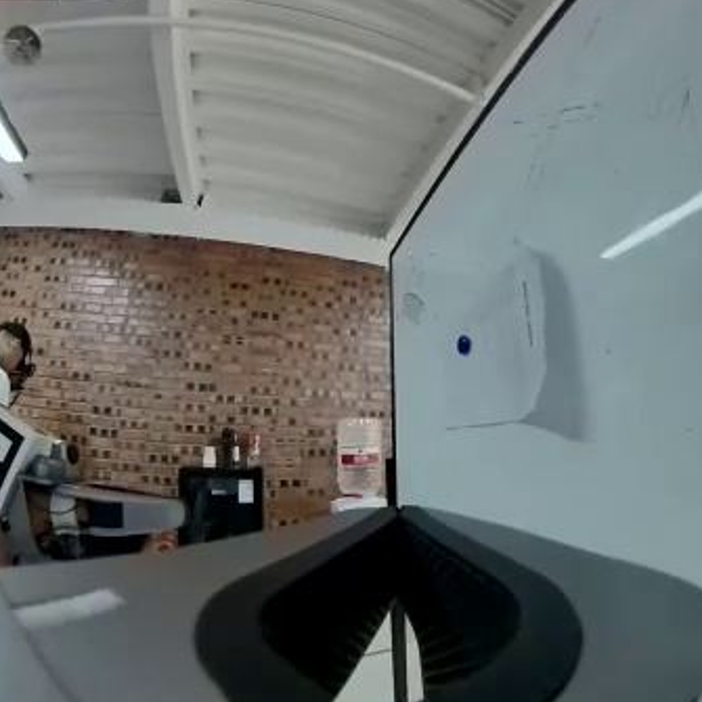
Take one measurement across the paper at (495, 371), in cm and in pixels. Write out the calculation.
Real size: about 17.5 cm
Endpoints: (490, 279), (498, 423)
Size in pixels = sqrt((498 - 490)^2 + (423 - 279)^2) = 144 px
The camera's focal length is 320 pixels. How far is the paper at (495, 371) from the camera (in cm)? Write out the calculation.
Depth = focal length * real size / size in pixels = 320 * 17.5 / 144 = 38.9 cm
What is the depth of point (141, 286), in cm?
164.9
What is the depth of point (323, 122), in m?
1.393
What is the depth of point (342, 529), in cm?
8.9
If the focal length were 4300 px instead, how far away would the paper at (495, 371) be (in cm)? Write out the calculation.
Depth = focal length * real size / size in pixels = 4300 * 17.5 / 144 = 522.6 cm
